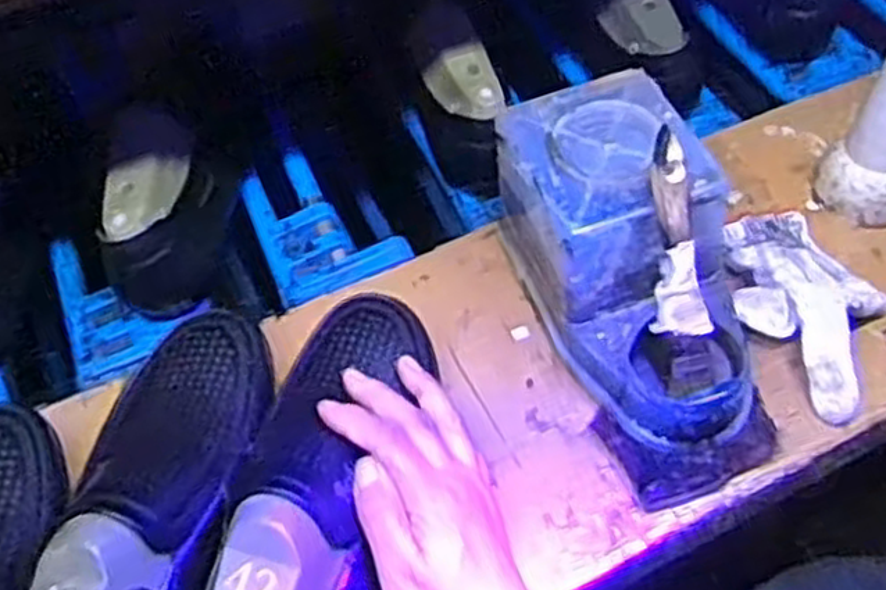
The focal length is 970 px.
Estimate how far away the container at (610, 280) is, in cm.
55.1
